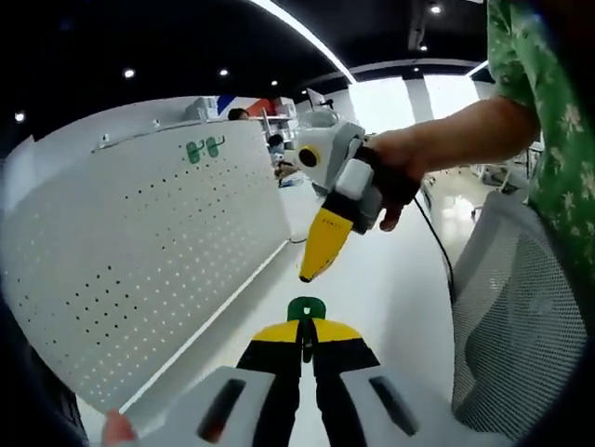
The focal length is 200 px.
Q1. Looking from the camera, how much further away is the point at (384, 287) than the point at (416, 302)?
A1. The point at (384, 287) is 0.056 m farther back.

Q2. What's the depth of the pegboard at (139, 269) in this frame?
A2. About 0.224 m from the camera.

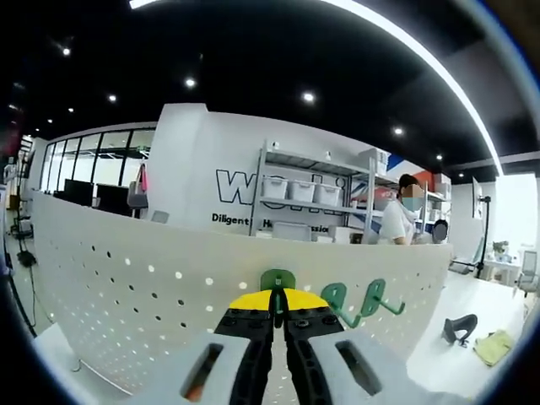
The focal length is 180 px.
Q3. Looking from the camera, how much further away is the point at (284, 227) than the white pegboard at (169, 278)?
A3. The point at (284, 227) is 1.944 m farther back.

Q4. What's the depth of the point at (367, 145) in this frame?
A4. About 2.925 m from the camera.

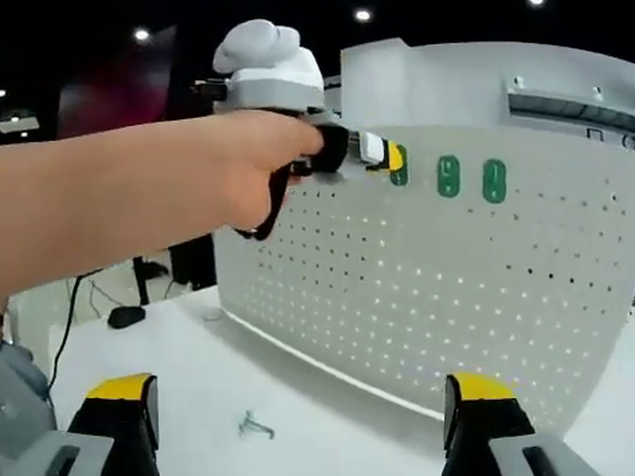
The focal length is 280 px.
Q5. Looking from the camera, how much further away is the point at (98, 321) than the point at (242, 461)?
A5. The point at (98, 321) is 0.264 m farther back.

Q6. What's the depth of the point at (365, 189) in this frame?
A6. About 0.344 m from the camera.

